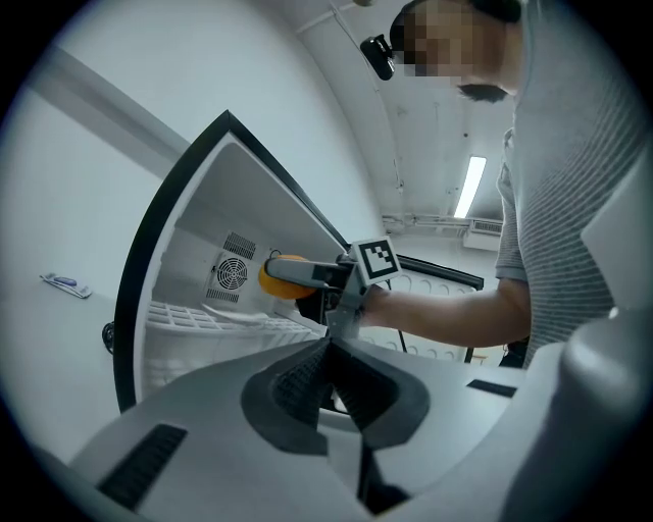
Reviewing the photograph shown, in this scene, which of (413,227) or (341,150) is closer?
(341,150)

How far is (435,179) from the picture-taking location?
6.683ft

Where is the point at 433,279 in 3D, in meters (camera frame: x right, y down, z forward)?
(0.292, 0.052, 0.376)

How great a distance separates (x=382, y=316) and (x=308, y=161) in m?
1.268

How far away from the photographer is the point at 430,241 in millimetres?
3273

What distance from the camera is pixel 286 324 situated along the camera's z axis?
36.7cm

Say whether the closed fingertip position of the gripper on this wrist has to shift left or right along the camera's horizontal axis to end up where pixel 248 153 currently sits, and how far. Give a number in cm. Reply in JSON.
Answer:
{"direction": "left", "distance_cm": 10.8}

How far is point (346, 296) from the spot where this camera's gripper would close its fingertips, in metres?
0.083

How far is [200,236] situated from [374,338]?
48.6 cm

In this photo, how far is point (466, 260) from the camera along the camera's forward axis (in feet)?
9.127

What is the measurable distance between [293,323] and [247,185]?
35.0 cm

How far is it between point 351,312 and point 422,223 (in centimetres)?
344.3

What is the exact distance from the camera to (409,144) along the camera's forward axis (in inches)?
65.56

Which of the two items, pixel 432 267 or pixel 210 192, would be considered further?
pixel 432 267

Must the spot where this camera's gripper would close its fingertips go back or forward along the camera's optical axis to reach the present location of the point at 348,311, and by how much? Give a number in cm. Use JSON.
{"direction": "forward", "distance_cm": 9.1}

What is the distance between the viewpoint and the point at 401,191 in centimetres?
219.3

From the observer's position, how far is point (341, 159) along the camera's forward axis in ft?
4.896

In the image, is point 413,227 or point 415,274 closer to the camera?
point 415,274

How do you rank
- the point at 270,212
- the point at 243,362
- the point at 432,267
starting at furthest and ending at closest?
the point at 432,267 → the point at 270,212 → the point at 243,362

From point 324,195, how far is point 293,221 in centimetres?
113.5

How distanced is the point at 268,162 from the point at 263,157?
0.010 meters

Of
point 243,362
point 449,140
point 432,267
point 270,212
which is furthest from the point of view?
point 449,140

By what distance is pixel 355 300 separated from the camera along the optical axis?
19.1 cm

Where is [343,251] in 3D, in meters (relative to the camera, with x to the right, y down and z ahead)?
(0.044, -0.027, 0.422)

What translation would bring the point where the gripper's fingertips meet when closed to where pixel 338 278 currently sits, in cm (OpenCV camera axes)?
(0.7, -2.9, 9.6)

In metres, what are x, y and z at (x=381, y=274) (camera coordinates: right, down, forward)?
(0.073, 0.019, 0.202)

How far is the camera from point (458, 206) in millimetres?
2142
